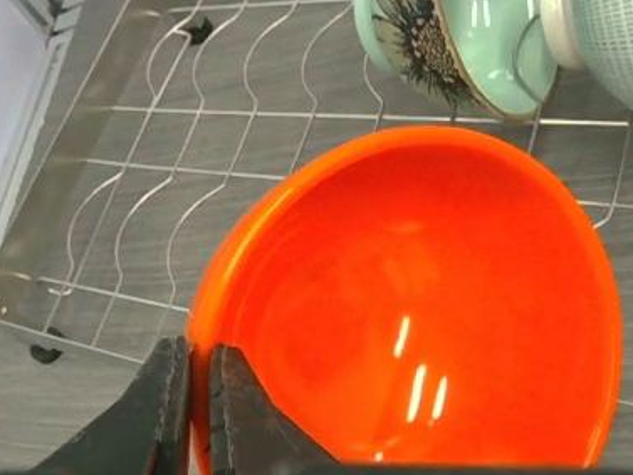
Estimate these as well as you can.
From where this photo was taken, how far away is the spot at pixel <180, 10>? Tell me briefly. -> I'd estimate 505 mm.
What depth would a depth sensor at the camera report for the spot at pixel <447, 457>? Tell me briefly. -> It's 206 mm away.
The spot at pixel <395, 284> — depth? Tell me briefly. -> About 210 mm.
How distant is the spot at pixel <440, 214> from the spot at pixel <180, 10>? Tell me briefly. -> Looks like 365 mm.
Check whether the distance from the camera to the spot at pixel <395, 420> exceeds 110 mm. Yes or no? -> yes
